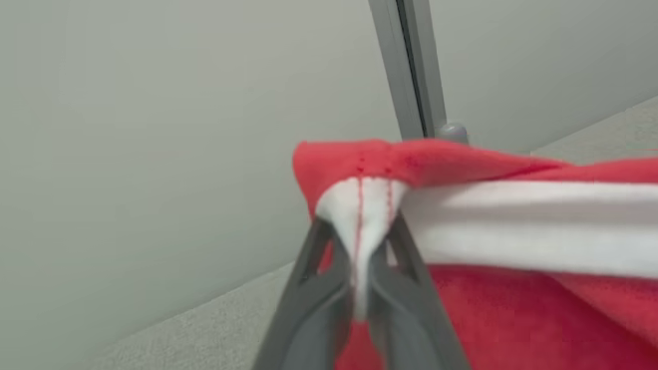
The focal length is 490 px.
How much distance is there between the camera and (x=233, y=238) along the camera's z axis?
1.922 feet

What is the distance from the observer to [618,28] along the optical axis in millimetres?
567

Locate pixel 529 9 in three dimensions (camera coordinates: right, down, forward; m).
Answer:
(0.228, -0.200, 0.528)

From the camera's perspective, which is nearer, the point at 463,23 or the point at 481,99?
the point at 463,23

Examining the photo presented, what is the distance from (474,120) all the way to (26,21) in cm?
47.1

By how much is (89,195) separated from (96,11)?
0.188m

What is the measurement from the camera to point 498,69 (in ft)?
1.838

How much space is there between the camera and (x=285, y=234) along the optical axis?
60.1 centimetres

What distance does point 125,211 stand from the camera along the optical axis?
533 mm

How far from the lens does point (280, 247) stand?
1.994ft

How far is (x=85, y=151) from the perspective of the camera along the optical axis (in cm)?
49.0

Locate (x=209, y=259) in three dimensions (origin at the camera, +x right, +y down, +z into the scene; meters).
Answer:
(-0.140, 0.089, 0.592)

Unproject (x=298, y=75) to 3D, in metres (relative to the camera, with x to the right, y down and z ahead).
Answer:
(-0.030, -0.113, 0.501)

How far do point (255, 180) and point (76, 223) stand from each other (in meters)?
0.189

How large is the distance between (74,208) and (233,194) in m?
0.160

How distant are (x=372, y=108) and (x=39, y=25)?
12.60 inches

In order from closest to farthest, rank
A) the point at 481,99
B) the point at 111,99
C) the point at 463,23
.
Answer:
the point at 111,99 < the point at 463,23 < the point at 481,99

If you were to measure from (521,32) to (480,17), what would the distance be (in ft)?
0.197

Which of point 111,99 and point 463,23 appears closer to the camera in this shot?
point 111,99

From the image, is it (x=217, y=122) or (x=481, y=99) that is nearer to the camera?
(x=217, y=122)

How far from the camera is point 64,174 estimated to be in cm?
49.6

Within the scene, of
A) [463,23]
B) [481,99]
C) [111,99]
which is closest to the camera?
[111,99]

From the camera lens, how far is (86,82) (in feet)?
1.500
